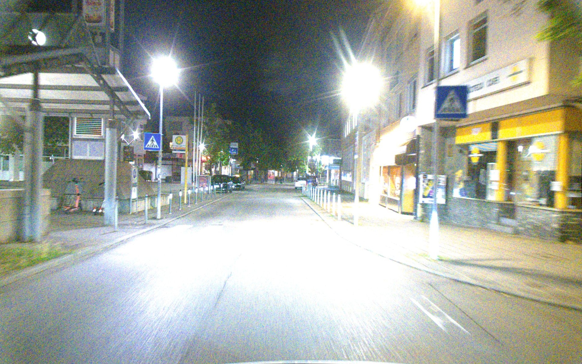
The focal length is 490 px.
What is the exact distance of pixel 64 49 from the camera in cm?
1163

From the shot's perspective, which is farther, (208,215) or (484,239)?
(208,215)

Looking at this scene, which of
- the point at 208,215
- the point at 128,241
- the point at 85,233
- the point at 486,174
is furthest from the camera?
the point at 208,215

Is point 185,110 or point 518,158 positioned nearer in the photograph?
point 518,158

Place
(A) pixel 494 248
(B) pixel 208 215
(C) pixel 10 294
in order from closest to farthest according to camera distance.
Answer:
(C) pixel 10 294 < (A) pixel 494 248 < (B) pixel 208 215

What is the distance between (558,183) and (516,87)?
2454 mm

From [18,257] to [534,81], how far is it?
1103 centimetres

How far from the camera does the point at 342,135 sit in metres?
65.9

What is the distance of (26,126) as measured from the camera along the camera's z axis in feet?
33.8

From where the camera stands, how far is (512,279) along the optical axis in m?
7.47

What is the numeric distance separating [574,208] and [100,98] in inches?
551

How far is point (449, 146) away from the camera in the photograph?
18411 mm

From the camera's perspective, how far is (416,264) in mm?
8841

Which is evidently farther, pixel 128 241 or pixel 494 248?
pixel 128 241

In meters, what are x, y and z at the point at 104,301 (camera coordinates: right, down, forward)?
(-2.38, 1.45, 6.07)

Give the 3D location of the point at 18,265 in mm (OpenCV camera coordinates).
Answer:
(-4335, 1293, 7646)

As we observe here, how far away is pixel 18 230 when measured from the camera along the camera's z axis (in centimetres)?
1070

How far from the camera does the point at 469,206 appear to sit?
54.6 ft

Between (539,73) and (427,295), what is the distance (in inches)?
270

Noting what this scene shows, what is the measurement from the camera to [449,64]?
16307mm

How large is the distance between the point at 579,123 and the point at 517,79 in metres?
1.85

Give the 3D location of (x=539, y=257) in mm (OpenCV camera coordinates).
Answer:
(4775, 1477, 9603)

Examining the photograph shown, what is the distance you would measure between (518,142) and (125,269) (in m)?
11.6
